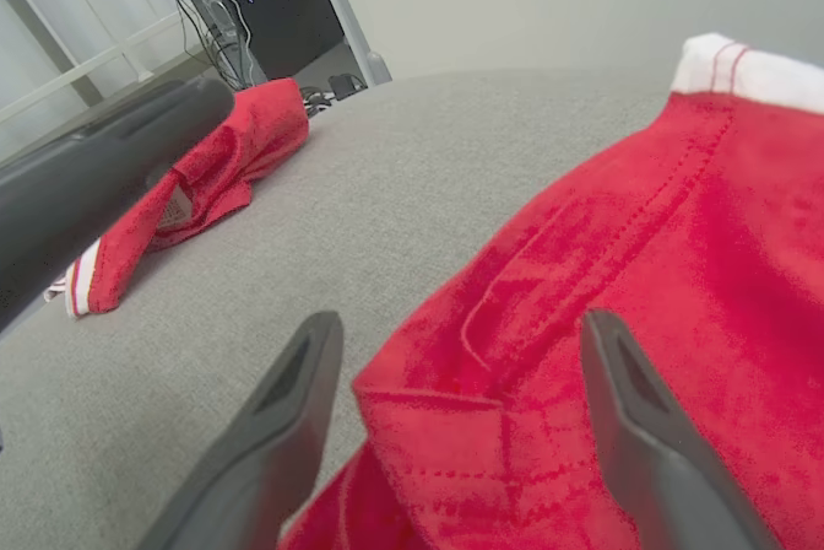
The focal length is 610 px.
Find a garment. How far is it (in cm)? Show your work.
Position in the image: (199, 192)
Endpoints: (80, 316), (299, 90)
Span in pixels = √((299 − 80)² + (316 − 90)²) = 315 px
Real span ≈ 21.3 cm
Depth = focal length × real span ÷ span in pixels = 610 × 21.3 ÷ 315 = 41.2 cm
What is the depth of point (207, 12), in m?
2.038
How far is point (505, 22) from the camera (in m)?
0.832
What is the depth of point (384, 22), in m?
1.001
